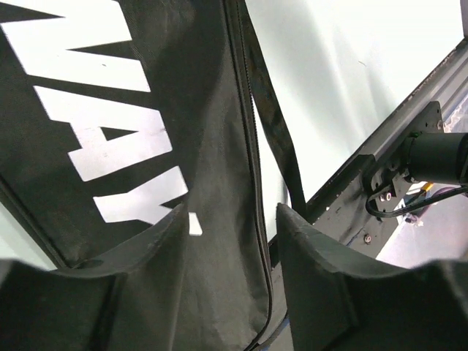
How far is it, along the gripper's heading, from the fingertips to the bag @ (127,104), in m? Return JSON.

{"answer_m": 0.06}

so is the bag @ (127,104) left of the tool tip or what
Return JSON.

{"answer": true}

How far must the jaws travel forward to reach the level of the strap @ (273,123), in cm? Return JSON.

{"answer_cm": 11}

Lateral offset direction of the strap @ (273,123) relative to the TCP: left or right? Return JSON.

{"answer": "right"}

